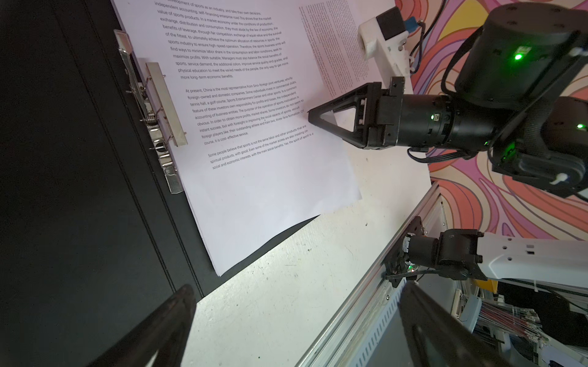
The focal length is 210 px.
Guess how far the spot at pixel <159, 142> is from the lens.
Depth: 19.3 cm.
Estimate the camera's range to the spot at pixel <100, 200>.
The spot at pixel <100, 200> sits about 16.5 cm away.
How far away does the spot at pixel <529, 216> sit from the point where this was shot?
It's roughly 55.4 cm from the lens.
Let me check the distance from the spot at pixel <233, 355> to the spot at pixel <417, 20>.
I'd say 81.7 cm.
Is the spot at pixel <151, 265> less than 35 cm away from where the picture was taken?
Yes.
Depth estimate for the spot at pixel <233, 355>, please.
The depth is 22.9 cm.
